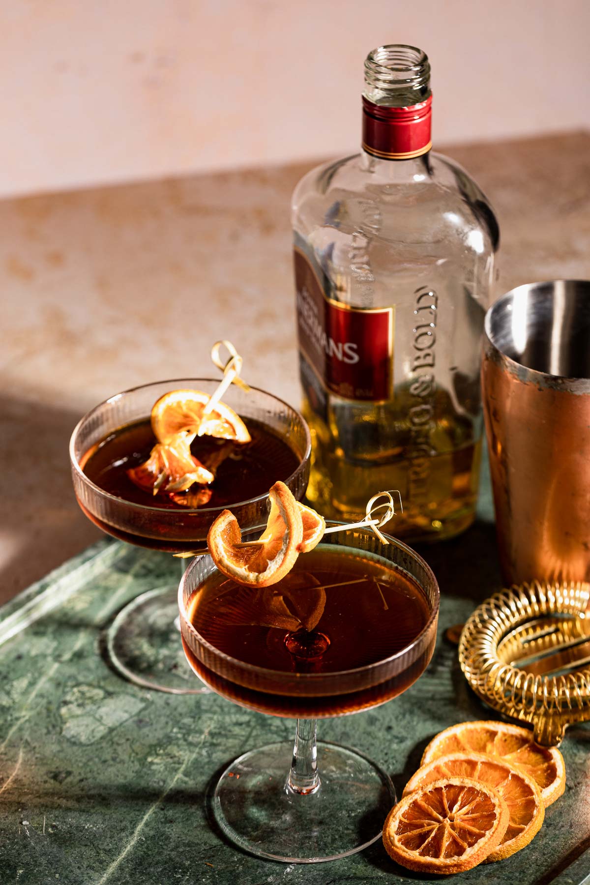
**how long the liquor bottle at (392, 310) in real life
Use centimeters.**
23.2cm

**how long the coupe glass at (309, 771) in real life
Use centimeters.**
14.2cm

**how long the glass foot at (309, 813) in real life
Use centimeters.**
7.7cm

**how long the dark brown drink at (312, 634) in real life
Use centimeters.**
9.8cm

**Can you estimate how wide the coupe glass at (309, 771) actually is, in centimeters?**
9.3cm

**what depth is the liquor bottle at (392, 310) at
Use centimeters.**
81.6cm

